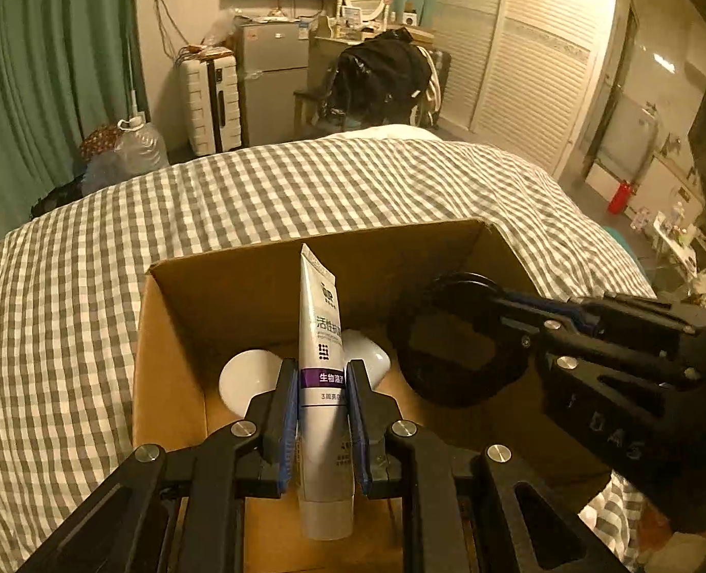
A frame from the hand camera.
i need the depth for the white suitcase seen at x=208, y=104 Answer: roughly 1.315 m
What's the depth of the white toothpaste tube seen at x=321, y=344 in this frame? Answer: roughly 0.112 m
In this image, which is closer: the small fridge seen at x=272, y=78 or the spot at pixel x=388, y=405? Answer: the spot at pixel x=388, y=405
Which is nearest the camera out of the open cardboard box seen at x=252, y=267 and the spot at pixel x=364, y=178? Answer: the open cardboard box seen at x=252, y=267
